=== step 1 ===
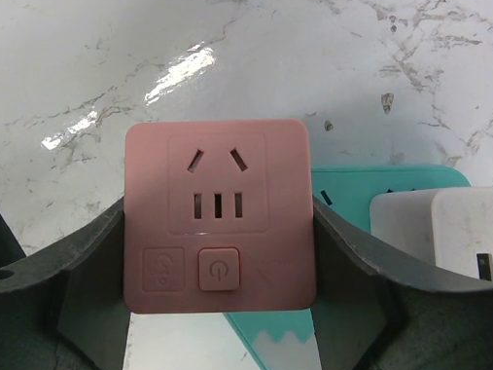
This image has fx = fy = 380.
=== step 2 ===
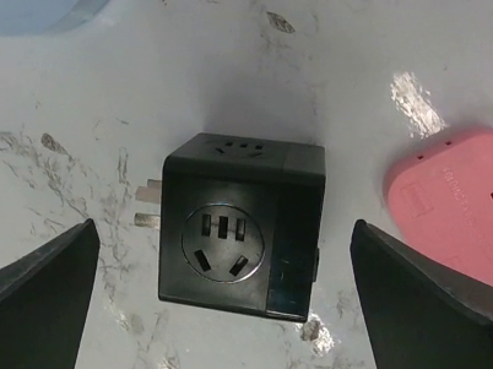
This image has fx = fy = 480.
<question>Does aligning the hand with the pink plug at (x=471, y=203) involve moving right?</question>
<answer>yep</answer>
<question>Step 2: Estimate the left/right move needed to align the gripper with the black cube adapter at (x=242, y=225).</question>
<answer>It comes to 0.7 centimeters to the right.</answer>
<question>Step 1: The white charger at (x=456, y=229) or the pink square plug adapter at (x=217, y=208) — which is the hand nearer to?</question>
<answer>It's the pink square plug adapter.</answer>
